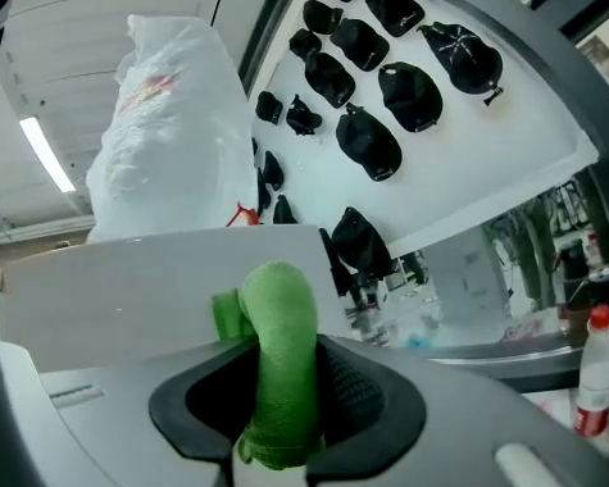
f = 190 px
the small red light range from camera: no small red light visible
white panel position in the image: (145,283)
